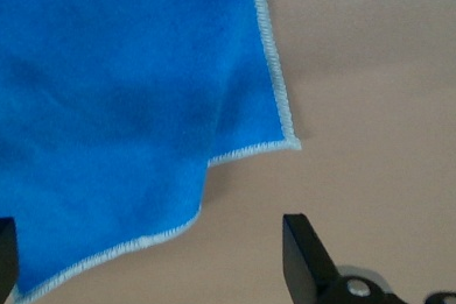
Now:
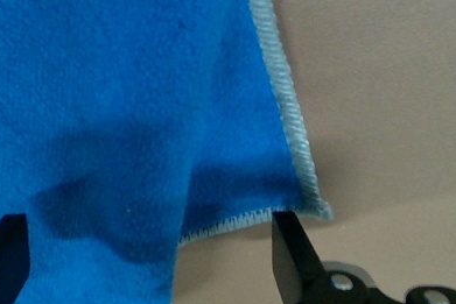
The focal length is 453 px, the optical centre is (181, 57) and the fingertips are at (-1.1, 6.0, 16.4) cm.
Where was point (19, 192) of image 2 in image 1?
[111, 127]
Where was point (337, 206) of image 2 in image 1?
[304, 140]
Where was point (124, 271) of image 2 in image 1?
[175, 172]
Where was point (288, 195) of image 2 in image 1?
[275, 134]
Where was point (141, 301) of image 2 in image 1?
[186, 191]
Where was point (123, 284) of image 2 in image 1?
[174, 180]
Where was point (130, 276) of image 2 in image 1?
[178, 175]
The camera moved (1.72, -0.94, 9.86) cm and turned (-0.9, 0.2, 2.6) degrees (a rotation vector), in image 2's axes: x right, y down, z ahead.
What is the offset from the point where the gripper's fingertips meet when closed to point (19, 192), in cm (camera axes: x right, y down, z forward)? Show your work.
Same point in image 1: (111, 127)
Lens distortion: small
Without the rotation = (111, 127) rotated by (0.9, -0.2, -2.6) degrees = (113, 123)
Parallax in x = 113 - 19 = 94 px
Pixels from centre = 113 - 181 = -68 px
Depth = (focal length × move right - pixels from centre × move ahead) / parallax = (453 × 1.72 - (-68) × 9.86) / 94 = (779.16 - (-670.48)) / 94 = 1449.64 / 94 = 15.4 cm
Right of the camera = (x - centre x) × depth / focal length = (19 - 181) × 15.4 / 453 = -5.5 cm
Down from the camera = (y - centre y) × depth / focal length = (192 - 57) × 15.4 / 453 = 4.6 cm
Offset = (right, down, depth) - fingertips = (-5.5, 4.6, 15.4) - (-1.1, 6.0, 16.4) = (-4.4, -1.4, -1.0) cm
Between the fingers? maybe
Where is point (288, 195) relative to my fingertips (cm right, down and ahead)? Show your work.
Same point in image 1: (275, 134)
Lens distortion: small
Without the rotation = (275, 134) rotated by (0.9, -0.2, -2.6) degrees = (276, 122)
Parallax in y = 122 - 195 = -73 px
Pixels from centre = 122 - 57 = 65 px
Depth = (focal length × move down - pixels from centre × move ahead) / parallax = (453 × (-0.94) - 65 × 9.86) / (-73) = (-425.82 - 640.9) / (-73) = -1066.72 / (-73) = 14.6 cm
Right of the camera = (x - centre x) × depth / focal length = (288 - 181) × 14.6 / 453 = 3.4 cm
Down from the camera = (y - centre y) × depth / focal length = (195 - 57) × 14.6 / 453 = 4.4 cm
Offset = (right, down, depth) - fingertips = (3.4, 4.4, 14.6) - (-1.1, 6.0, 16.4) = (4.5, -1.6, -1.8) cm
Between the fingers? maybe
